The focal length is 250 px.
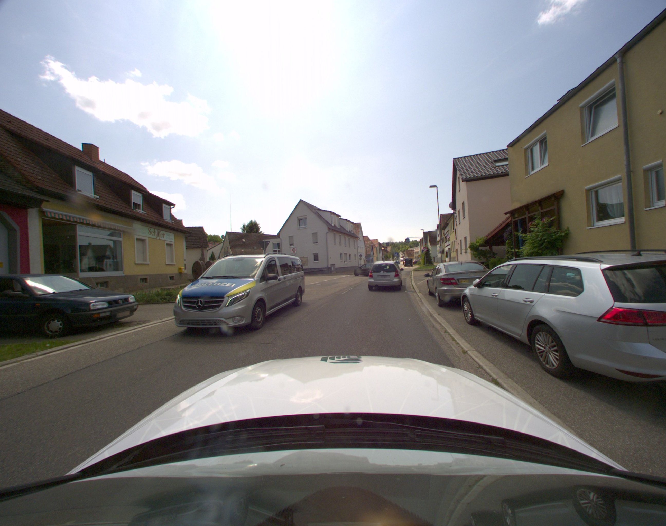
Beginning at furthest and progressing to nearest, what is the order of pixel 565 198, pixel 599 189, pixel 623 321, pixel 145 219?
1. pixel 145 219
2. pixel 565 198
3. pixel 599 189
4. pixel 623 321

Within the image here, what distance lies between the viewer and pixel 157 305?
1002 centimetres

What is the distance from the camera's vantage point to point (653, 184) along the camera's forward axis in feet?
21.1

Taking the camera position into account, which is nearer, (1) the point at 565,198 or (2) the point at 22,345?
(2) the point at 22,345

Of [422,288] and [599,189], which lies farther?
[422,288]

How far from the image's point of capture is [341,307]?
854cm

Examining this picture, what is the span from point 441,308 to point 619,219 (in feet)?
18.8

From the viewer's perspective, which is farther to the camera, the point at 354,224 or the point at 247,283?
the point at 354,224

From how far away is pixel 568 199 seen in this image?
896 centimetres

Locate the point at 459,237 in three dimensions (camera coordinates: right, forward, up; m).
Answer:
(12.22, 25.07, 2.37)

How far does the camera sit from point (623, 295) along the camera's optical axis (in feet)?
7.97

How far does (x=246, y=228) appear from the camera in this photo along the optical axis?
7428 centimetres

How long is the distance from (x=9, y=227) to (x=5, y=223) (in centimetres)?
17

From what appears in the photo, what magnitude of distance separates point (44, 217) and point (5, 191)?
243cm

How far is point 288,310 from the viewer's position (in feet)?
27.0

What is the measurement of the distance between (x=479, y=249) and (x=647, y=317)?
52.9ft

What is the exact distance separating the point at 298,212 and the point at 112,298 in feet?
109

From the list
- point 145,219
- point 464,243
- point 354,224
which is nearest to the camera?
point 145,219

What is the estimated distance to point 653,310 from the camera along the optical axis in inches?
90.2

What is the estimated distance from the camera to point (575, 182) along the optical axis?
8.67 m

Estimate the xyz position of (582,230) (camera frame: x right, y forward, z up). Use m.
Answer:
(8.31, 8.44, 1.03)

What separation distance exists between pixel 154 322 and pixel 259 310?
124 inches

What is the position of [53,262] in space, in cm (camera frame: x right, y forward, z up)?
(-1449, 1269, -4)
